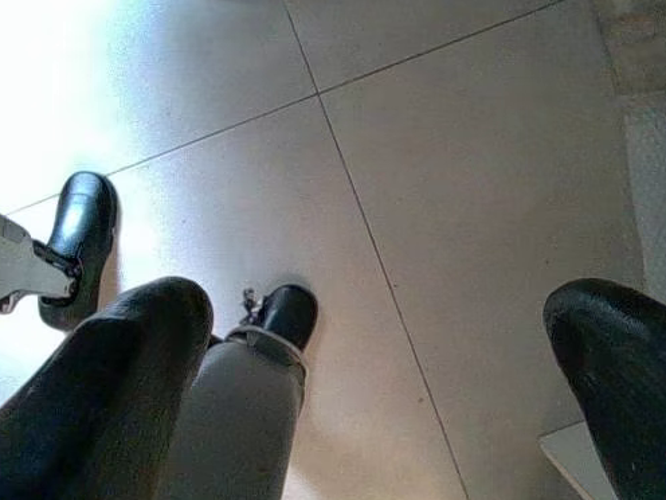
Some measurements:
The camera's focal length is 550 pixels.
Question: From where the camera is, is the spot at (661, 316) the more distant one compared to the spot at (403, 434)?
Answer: No

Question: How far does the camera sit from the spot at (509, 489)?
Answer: 26.1 inches

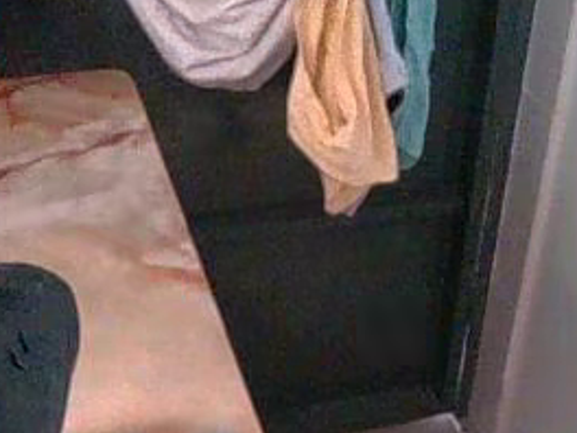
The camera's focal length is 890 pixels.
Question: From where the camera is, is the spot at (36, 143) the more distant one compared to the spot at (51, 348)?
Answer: Yes

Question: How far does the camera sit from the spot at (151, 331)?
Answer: 18.3 inches

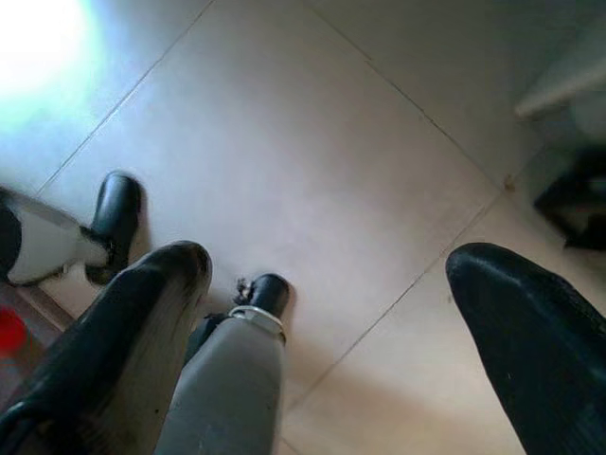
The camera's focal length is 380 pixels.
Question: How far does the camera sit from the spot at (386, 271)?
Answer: 25.4 inches

